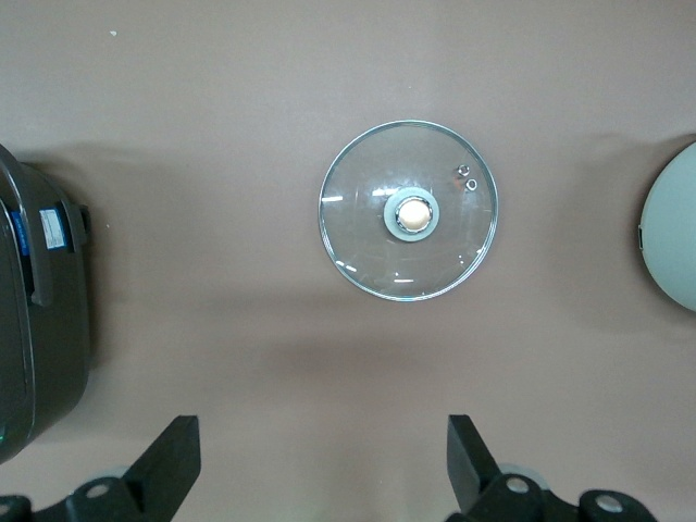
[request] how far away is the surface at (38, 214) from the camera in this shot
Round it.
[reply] 44 centimetres
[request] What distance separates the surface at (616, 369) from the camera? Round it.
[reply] 60 centimetres
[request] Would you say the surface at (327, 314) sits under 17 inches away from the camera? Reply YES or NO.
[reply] NO
